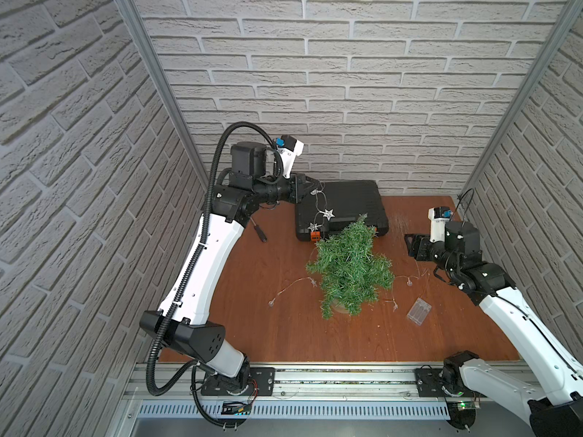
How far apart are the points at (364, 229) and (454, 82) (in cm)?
60.9
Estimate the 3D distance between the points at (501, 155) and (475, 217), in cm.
29.4
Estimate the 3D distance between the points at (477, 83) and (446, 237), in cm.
62.3
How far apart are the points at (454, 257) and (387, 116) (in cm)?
60.7
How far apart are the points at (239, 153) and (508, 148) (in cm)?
98.0
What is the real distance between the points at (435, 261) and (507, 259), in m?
0.515
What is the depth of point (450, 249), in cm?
57.7
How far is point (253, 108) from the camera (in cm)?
94.4
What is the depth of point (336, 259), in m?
0.660
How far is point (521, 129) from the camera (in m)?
0.913
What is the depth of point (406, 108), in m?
0.948
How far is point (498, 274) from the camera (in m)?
0.523
